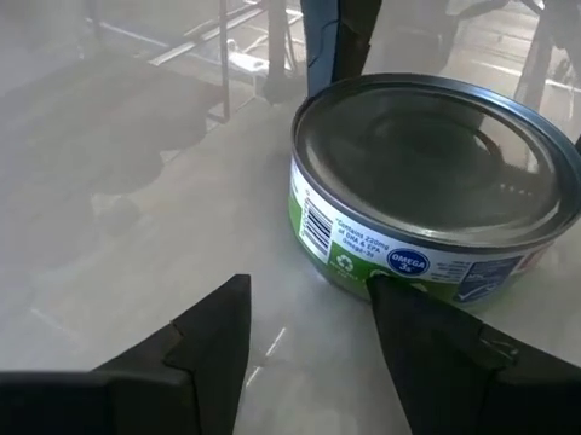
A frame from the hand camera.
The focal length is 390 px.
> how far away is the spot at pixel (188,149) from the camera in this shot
The camera is 17.1 cm from the spot at pixel (188,149).
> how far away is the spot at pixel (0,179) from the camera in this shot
The camera is 14.8 cm from the spot at pixel (0,179).
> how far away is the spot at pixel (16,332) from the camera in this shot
The camera is 10.5 cm from the spot at pixel (16,332).
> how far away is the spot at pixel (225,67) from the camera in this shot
The camera is 23.1 cm from the spot at pixel (225,67).
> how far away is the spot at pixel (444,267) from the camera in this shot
The camera is 9.2 cm from the spot at pixel (444,267).
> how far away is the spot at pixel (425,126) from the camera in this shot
The camera is 11.9 cm from the spot at pixel (425,126).
